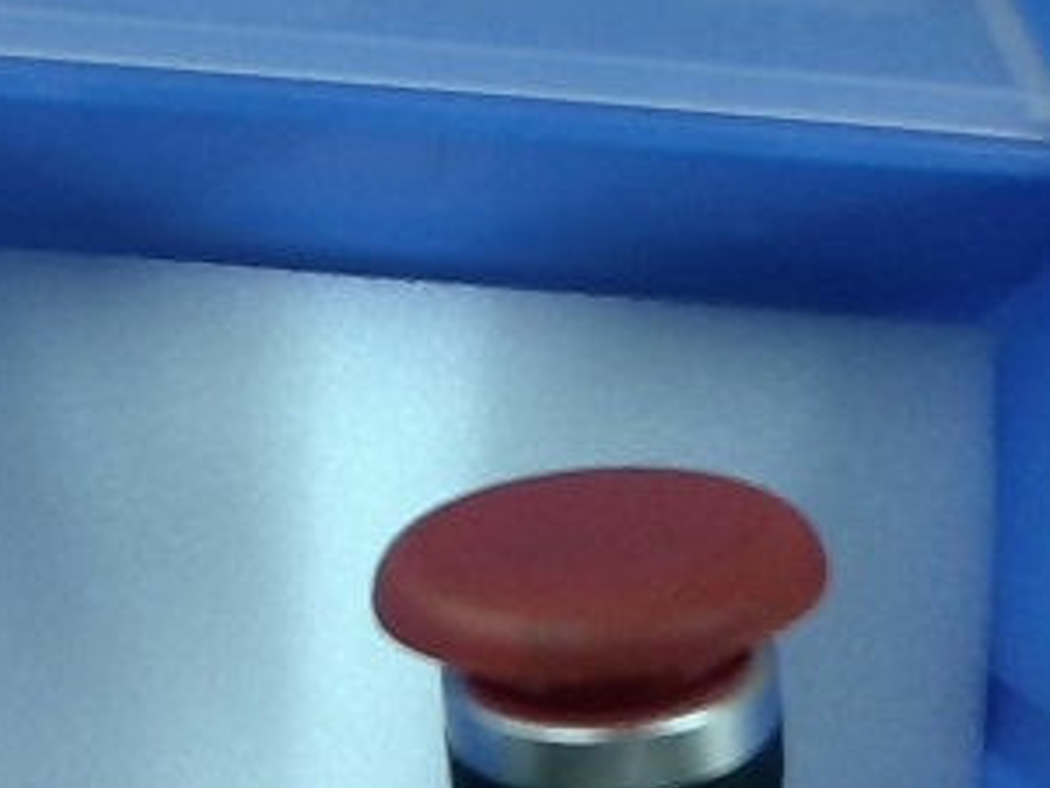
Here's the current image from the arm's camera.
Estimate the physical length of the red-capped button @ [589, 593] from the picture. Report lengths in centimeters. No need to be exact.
4
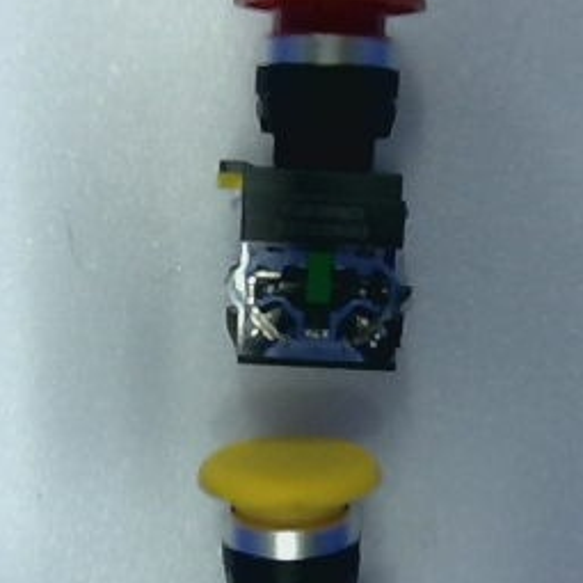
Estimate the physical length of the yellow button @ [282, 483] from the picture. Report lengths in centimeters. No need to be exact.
4
